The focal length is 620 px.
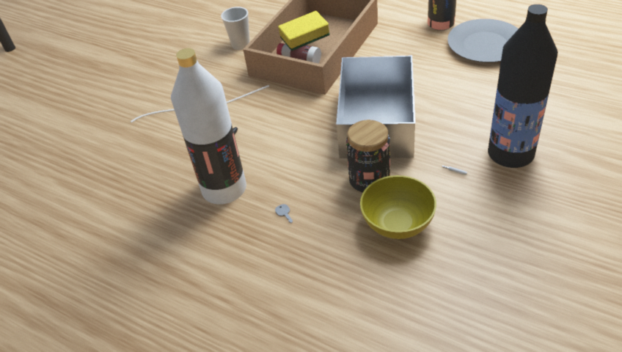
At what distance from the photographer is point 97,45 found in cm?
160.6

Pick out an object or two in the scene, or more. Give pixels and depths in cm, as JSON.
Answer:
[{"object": "jar", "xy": [367, 153], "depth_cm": 108.3}, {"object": "cup", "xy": [237, 26], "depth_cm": 147.4}, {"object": "bin", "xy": [378, 100], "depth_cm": 134.1}, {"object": "key", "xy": [283, 211], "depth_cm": 114.4}]

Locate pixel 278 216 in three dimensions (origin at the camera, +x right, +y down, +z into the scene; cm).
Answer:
(-6.0, 7.5, 114.1)

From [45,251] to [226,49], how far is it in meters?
0.662

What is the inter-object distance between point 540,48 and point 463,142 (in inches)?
11.04

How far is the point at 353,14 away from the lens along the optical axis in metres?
1.558

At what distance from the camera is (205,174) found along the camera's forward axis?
1123 mm

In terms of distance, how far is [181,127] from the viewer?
1062 mm

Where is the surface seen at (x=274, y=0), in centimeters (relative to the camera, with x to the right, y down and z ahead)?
(-9.8, -47.4, 168.0)

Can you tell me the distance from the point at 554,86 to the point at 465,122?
221 mm

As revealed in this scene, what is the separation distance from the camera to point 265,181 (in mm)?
1207

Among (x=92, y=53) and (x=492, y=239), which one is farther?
(x=92, y=53)

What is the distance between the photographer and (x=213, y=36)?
5.199 feet

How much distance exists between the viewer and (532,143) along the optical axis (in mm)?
1131

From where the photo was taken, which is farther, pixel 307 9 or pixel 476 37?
pixel 307 9

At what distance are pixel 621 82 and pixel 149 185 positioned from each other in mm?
999

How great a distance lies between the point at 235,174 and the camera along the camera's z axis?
1.143 metres
